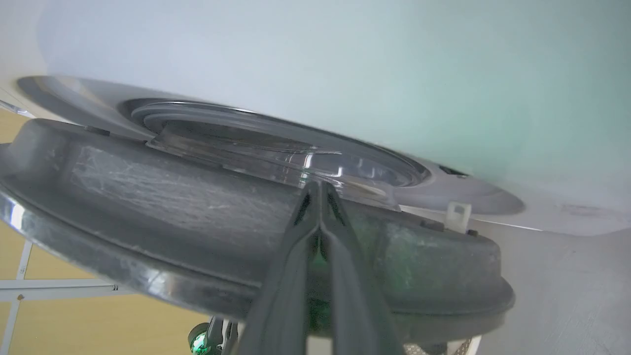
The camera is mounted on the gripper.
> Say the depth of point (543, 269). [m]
The depth is 0.445 meters.
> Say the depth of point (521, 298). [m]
The depth is 0.456 meters.
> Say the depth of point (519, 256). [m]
The depth is 0.472 meters.
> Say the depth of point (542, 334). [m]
The depth is 0.422 meters.
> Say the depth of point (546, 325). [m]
The depth is 0.423 meters.
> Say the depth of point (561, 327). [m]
The depth is 0.410 meters.
